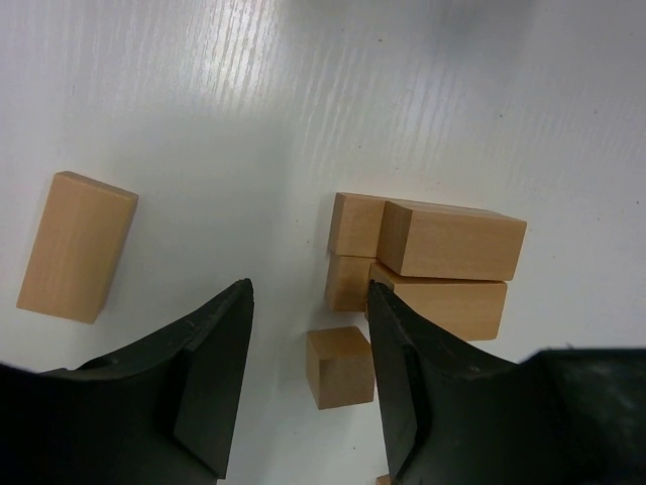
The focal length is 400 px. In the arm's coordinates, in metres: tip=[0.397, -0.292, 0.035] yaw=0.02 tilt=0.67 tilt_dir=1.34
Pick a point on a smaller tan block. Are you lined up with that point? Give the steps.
Smaller tan block: pixel (346, 287)
Spot straight below the gripper: (300, 273)
Gap right in the picture ≈ 0.019 m
Gap up in the picture ≈ -0.004 m
Picture right, in the arm's axes = (cos(yaw), sin(yaw)) = (cos(0.02), sin(0.02)) = (1.000, 0.020)
Picture up, in the arm's axes = (-sin(yaw), cos(yaw)) = (-0.020, 1.000)
Move = gap right × picture right + gap up × picture up = 0.019 × (1.000, 0.020) + (-0.004) × (-0.020, 1.000) = (0.019, -0.004) m
Target = tip + move = (0.397, -0.292) + (0.019, -0.004) = (0.416, -0.296) m
Length of the move = √(0.019² + (-0.004)²) = 0.019 m
Lined up (within 0.02 m)? 0.019 < 0.02, so yes
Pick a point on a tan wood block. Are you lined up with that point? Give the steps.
Tan wood block: pixel (427, 239)
Spot straight below the gripper: (300, 273)
Gap right in the picture ≈ 0.042 m
Gap up in the picture ≈ 0.020 m
Picture right, in the arm's axes = (cos(yaw), sin(yaw)) = (cos(0.02), sin(0.02)) = (1.000, 0.020)
Picture up, in the arm's axes = (-sin(yaw), cos(yaw)) = (-0.020, 1.000)
Move = gap right × picture right + gap up × picture up = 0.042 × (1.000, 0.020) + 0.020 × (-0.020, 1.000) = (0.042, 0.021) m
Target = tip + move = (0.397, -0.292) + (0.042, 0.021) = (0.439, -0.271) m
Length of the move = √(0.042² + 0.021²) = 0.047 m
Lined up (within 0.02 m)? 0.047 ≥ 0.02, so no
